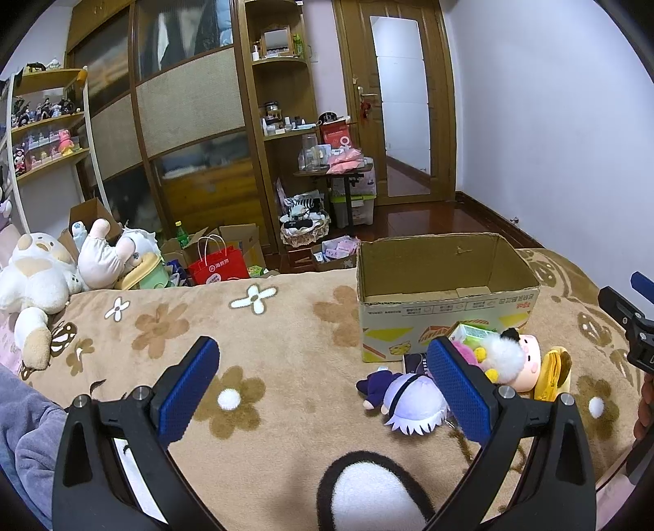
the surface at (265, 142) z distance from camera: 119.3 cm
the surface at (213, 195) z distance from camera: 138.7 cm
the surface at (394, 293) z distance from camera: 43.0 cm
the surface at (194, 170) z distance from camera: 130.2 cm
the surface at (188, 150) z distance from camera: 123.5 cm
the surface at (479, 250) z distance from camera: 36.5 cm
